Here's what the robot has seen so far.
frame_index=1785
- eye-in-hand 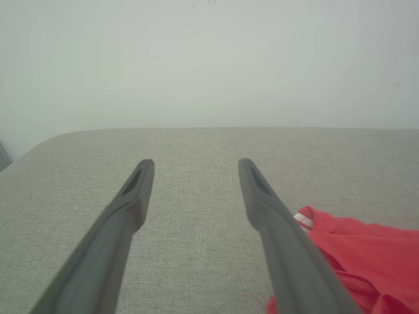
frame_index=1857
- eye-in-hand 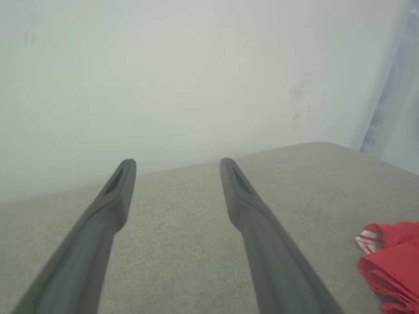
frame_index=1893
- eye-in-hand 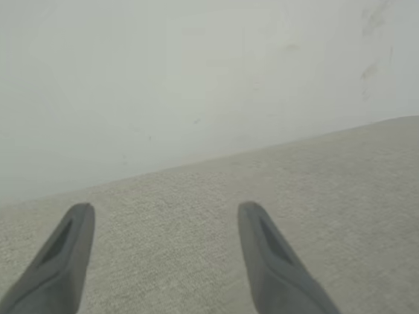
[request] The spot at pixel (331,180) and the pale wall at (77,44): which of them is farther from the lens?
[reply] The pale wall at (77,44).
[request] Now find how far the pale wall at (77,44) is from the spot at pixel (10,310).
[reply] Roughly 37.0 cm.
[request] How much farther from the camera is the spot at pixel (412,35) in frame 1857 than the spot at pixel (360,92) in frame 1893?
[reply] 11.9 cm.
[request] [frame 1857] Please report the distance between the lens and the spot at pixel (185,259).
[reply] Roughly 23.9 cm.
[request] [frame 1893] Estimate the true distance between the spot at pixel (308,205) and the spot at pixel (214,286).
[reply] Roughly 10.7 cm.
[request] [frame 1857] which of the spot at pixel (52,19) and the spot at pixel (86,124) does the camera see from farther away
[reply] The spot at pixel (86,124).
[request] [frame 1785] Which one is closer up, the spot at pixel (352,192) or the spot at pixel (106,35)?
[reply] The spot at pixel (352,192).
